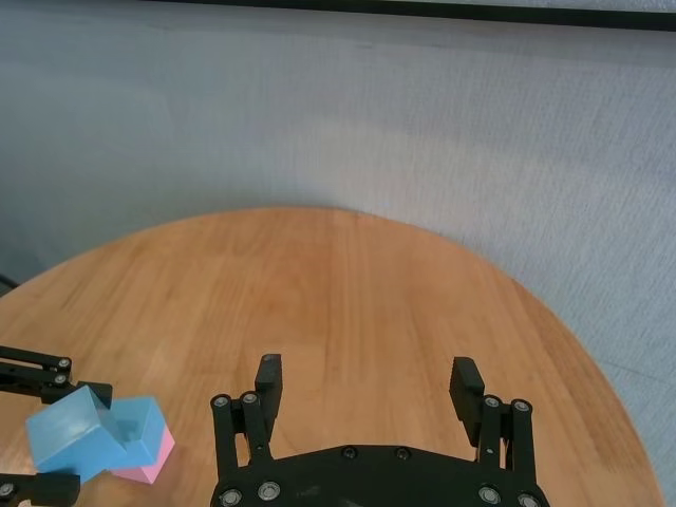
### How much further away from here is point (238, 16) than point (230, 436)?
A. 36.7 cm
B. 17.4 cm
A.

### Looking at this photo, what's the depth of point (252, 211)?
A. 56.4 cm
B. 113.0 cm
A.

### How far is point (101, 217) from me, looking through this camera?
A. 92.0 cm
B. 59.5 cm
A.

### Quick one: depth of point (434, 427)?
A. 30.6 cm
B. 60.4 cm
A.

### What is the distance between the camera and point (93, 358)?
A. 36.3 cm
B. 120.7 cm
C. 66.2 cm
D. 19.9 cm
A.

